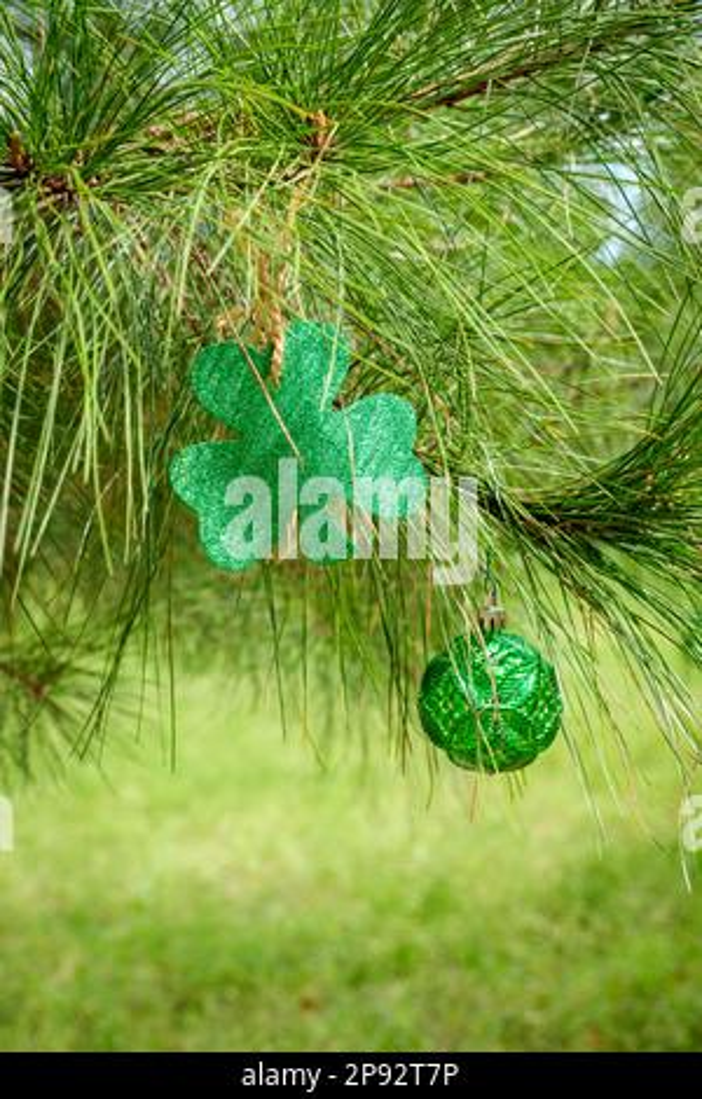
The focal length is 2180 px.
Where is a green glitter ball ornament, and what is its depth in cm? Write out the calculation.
Position in the image: (490, 702)
Edges: (424, 676), (558, 728)
Size in the image = √((558 - 424)² + (728 - 676)²) = 144 px
Real size ≈ 6.1 cm
Depth = focal length · real size / size in the image = 2180 · 6.1 / 144 = 92.3 cm
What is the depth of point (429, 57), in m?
0.946
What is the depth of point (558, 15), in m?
0.957
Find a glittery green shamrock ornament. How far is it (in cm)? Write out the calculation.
Position in the image: (291, 452)
Edges: (193, 508), (394, 396)
Size in the image = √((394 - 193)² + (508 - 396)²) = 230 px
Real size ≈ 9.1 cm
Depth = focal length · real size / size in the image = 2180 · 9.1 / 230 = 86.3 cm
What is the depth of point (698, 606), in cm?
94.0
